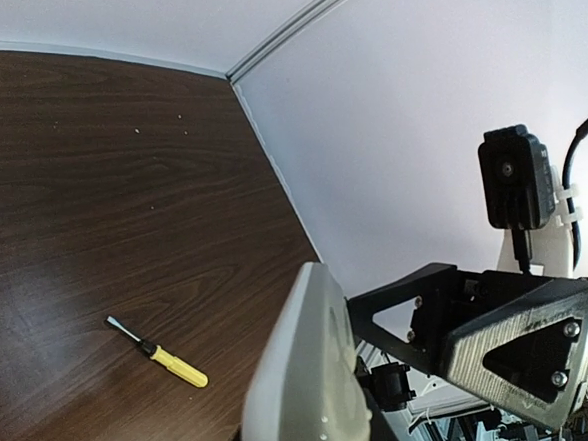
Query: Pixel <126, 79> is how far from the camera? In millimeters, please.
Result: 511 mm.
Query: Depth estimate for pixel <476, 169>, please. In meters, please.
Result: 0.605 m.
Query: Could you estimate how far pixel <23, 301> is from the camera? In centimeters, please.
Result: 26.5 cm.
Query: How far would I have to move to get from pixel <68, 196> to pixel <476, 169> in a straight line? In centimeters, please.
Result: 69.7 cm.
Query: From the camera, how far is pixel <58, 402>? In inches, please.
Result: 9.7 in.
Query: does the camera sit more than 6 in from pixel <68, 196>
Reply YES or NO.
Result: YES.
